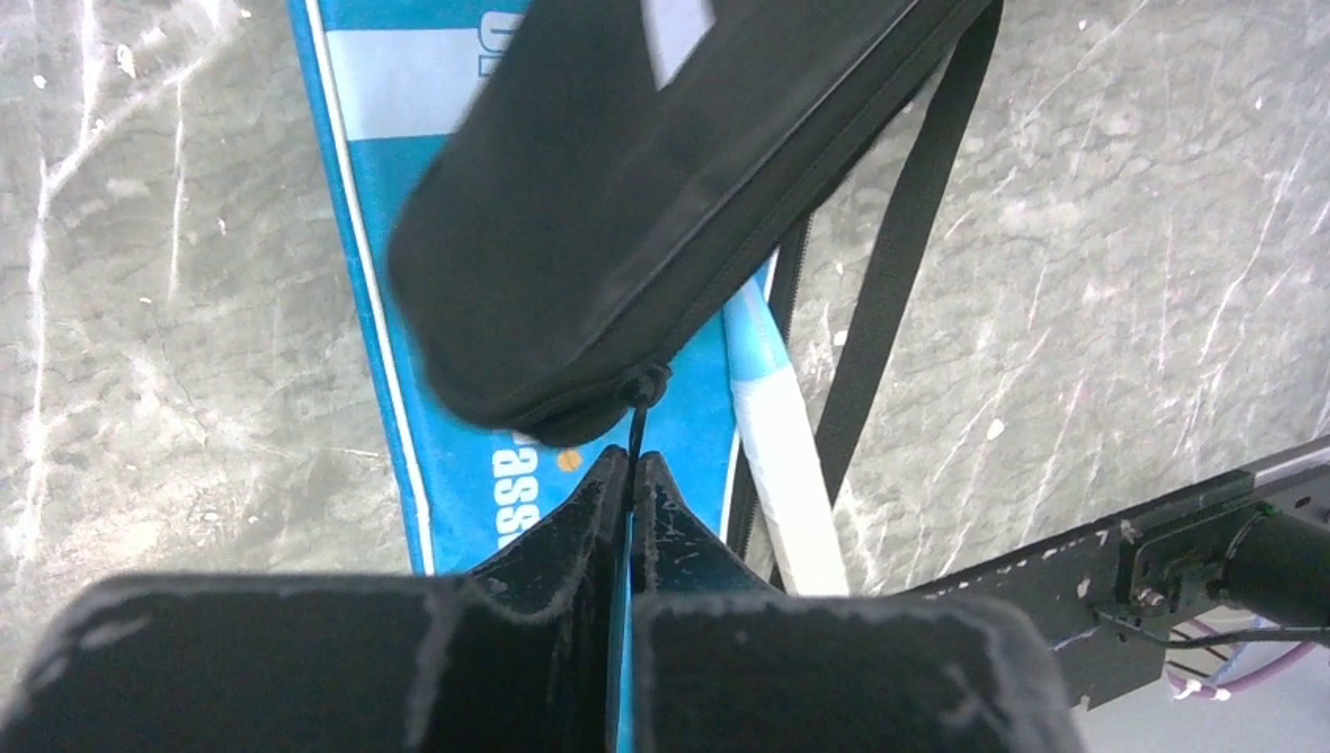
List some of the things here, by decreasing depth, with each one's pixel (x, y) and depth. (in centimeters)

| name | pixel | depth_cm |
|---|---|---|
| black strap | [902, 239] | 28.0 |
| white blue tube | [777, 438] | 24.6 |

